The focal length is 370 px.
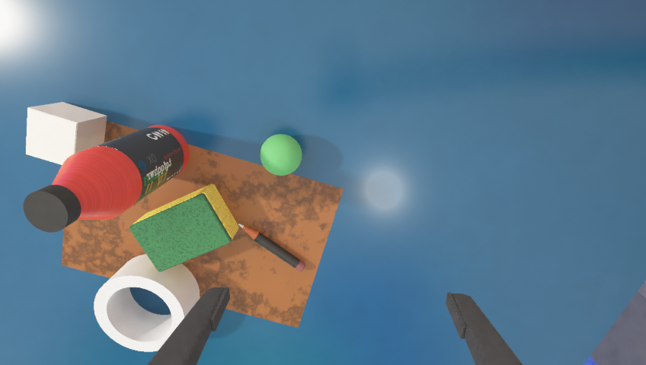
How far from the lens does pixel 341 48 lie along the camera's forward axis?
0.36 metres

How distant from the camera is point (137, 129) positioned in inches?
15.67

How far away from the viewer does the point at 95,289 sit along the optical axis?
18.44 inches

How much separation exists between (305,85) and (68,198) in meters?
0.23

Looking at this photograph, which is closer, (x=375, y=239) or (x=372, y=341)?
(x=375, y=239)

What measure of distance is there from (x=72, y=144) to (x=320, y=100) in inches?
9.71

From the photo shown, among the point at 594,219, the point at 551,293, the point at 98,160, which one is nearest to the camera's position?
the point at 98,160

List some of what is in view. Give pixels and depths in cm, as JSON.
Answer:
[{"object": "sponge", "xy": [185, 228], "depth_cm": 39.1}, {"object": "ball", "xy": [280, 154], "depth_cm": 35.6}, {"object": "block", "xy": [62, 131], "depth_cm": 35.2}, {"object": "bottle", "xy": [108, 178], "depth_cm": 27.6}, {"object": "marker", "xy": [275, 249], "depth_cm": 42.5}]

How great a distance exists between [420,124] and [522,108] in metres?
0.10

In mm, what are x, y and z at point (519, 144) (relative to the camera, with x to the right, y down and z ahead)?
(206, -40, 384)

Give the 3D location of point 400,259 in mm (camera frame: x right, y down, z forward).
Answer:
(92, 92, 434)

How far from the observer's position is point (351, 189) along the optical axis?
409 mm

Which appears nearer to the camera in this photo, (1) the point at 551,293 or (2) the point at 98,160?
(2) the point at 98,160

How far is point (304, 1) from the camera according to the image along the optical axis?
35.0cm

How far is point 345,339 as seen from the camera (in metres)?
0.48

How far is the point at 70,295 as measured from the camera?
47.3cm

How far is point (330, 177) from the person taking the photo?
40.6 cm

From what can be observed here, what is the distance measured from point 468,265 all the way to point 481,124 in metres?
0.17
